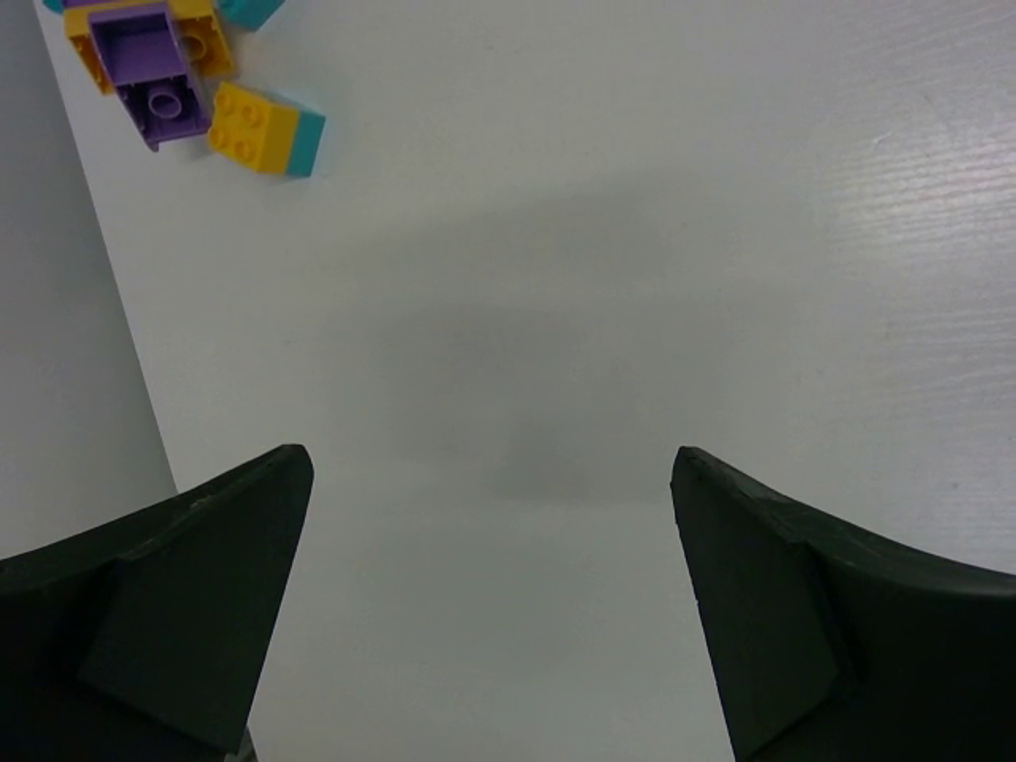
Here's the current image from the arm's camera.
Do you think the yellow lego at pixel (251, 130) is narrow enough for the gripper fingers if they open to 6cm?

Yes.

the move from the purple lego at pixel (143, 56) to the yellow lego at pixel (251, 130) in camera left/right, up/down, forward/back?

3.8cm to the right, 2.4cm down, 1.9cm forward.

